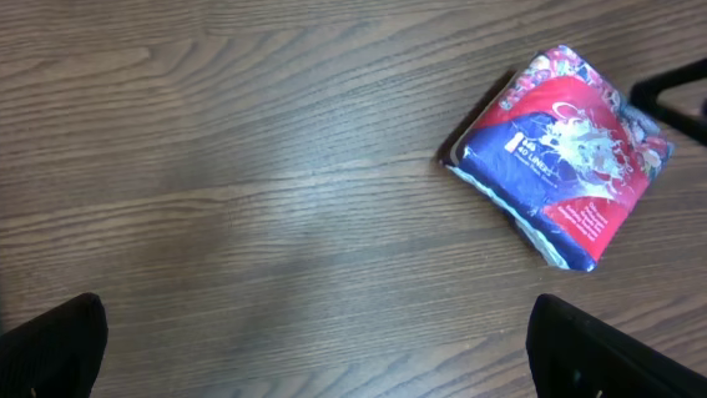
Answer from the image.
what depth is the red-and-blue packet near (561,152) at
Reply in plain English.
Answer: The estimated depth of the red-and-blue packet near (561,152) from the camera is 296 millimetres.
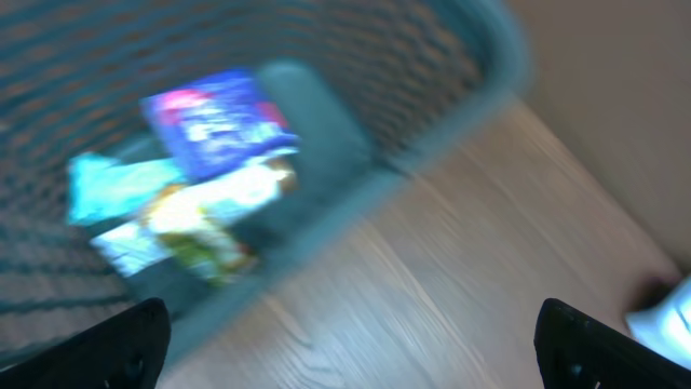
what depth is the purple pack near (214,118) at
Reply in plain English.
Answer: The estimated depth of the purple pack near (214,118) from the camera is 404 millimetres.
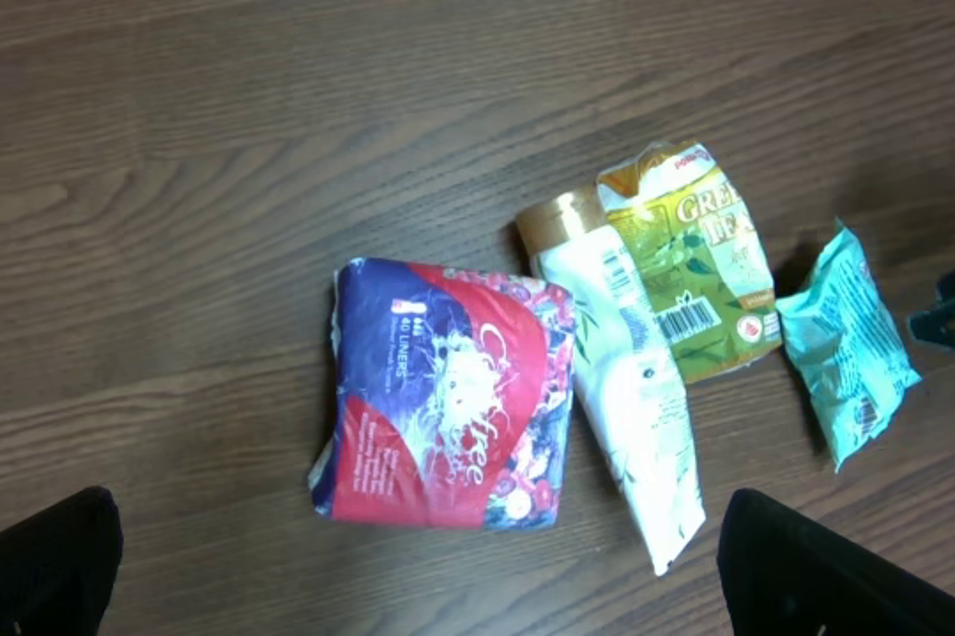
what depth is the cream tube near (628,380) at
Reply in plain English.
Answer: The estimated depth of the cream tube near (628,380) from the camera is 311 millimetres.
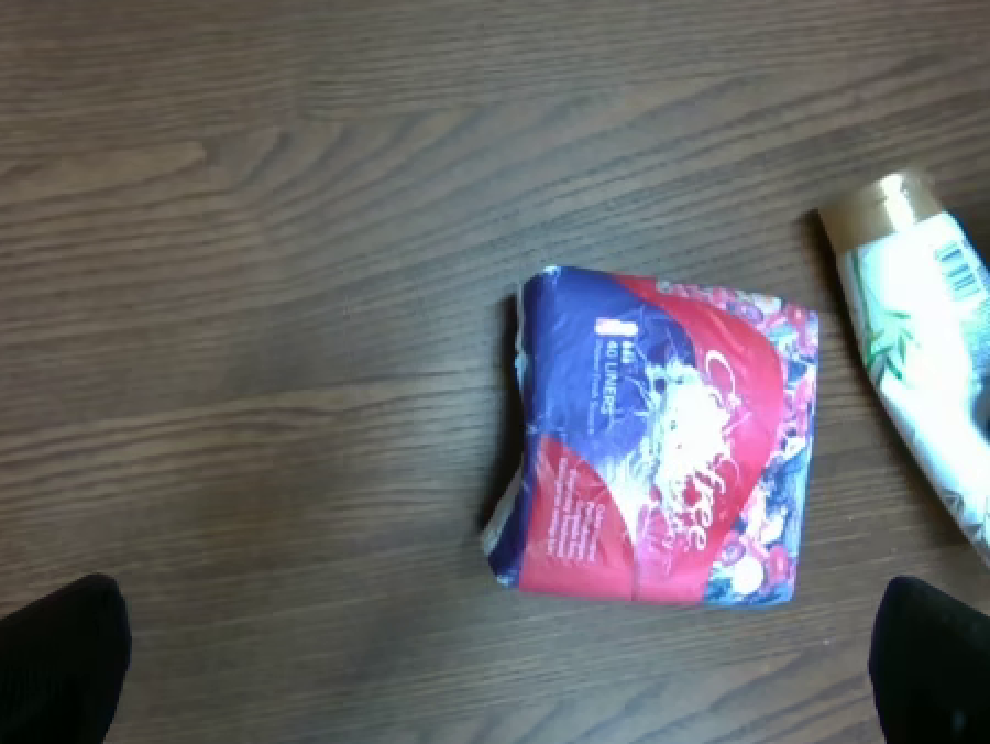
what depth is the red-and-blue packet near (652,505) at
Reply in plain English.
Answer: The estimated depth of the red-and-blue packet near (652,505) from the camera is 280 millimetres.
